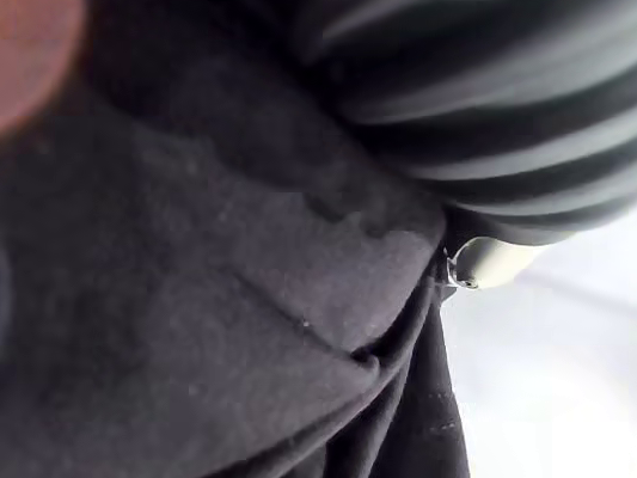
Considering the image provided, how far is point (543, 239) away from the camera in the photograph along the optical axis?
0.275ft

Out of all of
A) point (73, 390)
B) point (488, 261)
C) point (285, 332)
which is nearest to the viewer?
point (73, 390)

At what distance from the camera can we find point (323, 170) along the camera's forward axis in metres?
0.072

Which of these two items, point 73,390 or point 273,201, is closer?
point 73,390

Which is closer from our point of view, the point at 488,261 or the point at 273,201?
the point at 273,201

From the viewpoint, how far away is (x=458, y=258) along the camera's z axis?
0.308 ft

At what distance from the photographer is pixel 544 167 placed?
0.242 feet

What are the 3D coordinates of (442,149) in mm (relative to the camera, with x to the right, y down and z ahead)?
(26, -18, 76)

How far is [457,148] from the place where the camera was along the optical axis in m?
0.074

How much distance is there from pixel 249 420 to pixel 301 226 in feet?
0.113

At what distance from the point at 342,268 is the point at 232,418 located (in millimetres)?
35

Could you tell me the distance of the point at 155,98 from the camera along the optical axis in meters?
0.058

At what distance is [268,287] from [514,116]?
0.196 ft

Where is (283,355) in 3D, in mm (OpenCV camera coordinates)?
(-6, 20, 63)

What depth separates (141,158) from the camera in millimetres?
59

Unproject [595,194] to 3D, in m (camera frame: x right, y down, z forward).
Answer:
(0.050, -0.008, 0.065)

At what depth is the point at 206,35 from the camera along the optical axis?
5.8 centimetres

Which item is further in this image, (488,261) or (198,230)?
(488,261)

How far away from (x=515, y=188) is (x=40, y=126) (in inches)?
3.25

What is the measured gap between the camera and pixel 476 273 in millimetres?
92

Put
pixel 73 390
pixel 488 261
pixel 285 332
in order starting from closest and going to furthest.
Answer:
pixel 73 390 < pixel 285 332 < pixel 488 261
